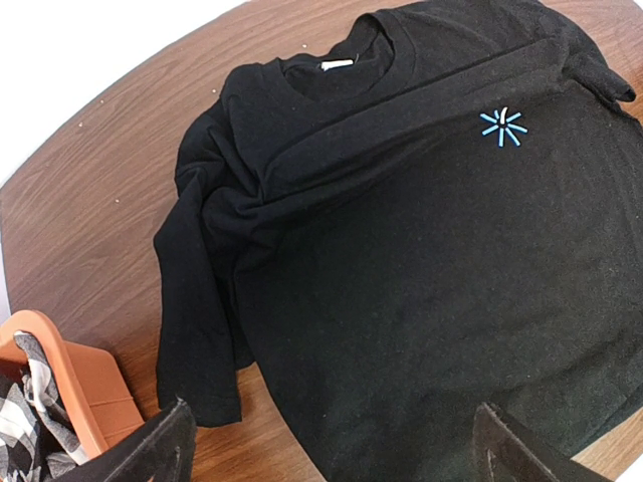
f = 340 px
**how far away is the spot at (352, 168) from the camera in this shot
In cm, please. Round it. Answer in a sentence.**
That's 26 cm.

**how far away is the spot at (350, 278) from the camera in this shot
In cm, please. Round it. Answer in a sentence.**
That's 26 cm.

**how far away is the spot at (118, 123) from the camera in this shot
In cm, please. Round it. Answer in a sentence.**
That's 34 cm.

